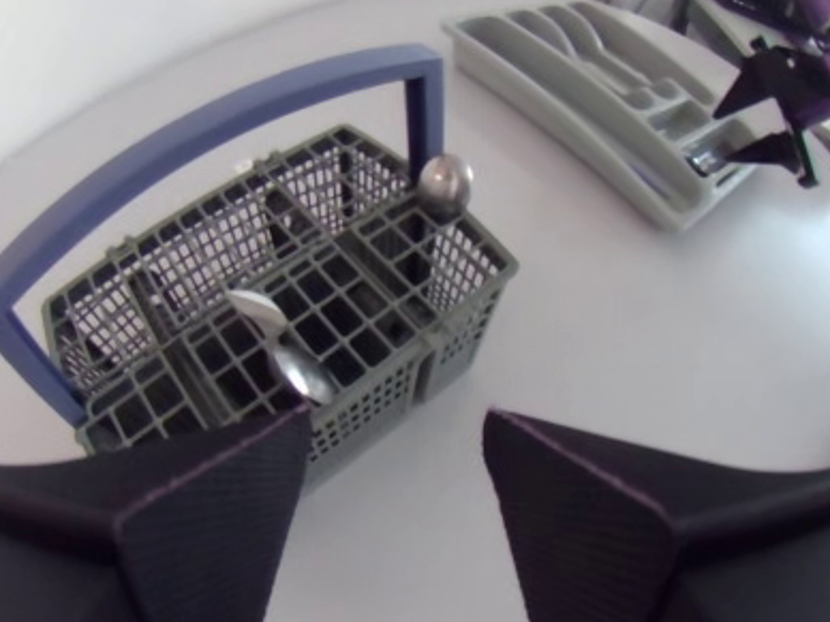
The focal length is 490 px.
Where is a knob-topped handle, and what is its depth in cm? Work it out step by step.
Location: (450, 178)
Edges: (430, 216), (459, 159)
Size in the image = √((459 − 430)² + (216 − 159)²) = 64 px
True size ≈ 3.3 cm
Distance from the camera = focal length × true size / size in the image = 490 × 3.3 / 64 = 25.3 cm
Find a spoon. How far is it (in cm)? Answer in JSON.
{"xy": [281, 353], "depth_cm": 18.4}
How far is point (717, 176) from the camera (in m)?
0.452
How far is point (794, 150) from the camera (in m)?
0.318
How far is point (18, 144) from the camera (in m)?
0.465
